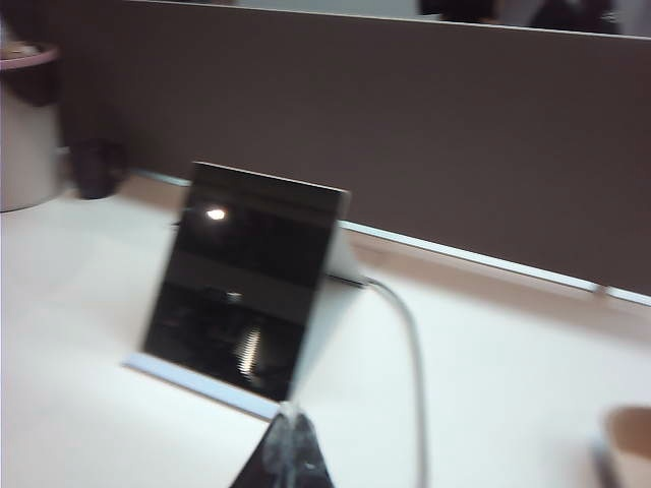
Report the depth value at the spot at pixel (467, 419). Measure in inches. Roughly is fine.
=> It's roughly 18 inches from the lens.
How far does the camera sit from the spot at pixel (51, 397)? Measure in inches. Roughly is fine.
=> 19 inches from the camera.
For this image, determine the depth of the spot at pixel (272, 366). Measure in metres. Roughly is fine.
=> The camera is 0.48 metres from the spot at pixel (272, 366).
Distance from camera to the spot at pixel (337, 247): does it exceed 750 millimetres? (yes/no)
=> No
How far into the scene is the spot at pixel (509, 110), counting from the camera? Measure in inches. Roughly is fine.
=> Approximately 23 inches.
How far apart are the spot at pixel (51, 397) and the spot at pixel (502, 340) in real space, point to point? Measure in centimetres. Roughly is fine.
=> Estimated: 51 centimetres.
